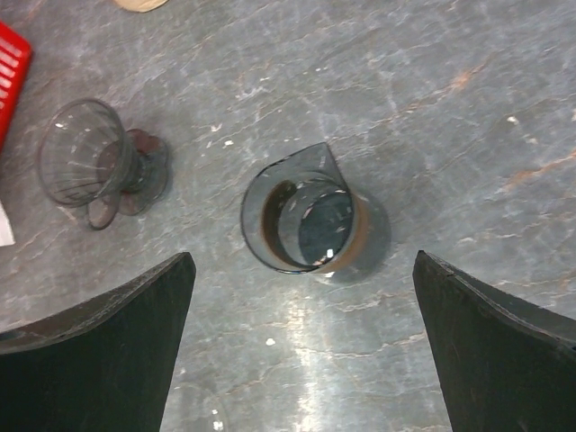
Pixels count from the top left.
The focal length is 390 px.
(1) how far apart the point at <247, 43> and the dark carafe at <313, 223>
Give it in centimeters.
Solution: 21 centimeters
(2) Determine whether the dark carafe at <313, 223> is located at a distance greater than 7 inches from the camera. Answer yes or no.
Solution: yes
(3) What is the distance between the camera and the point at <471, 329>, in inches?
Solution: 4 inches
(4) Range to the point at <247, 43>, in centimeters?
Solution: 42 centimeters
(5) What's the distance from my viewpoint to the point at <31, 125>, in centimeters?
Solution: 52 centimeters
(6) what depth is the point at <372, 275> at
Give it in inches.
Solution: 13 inches
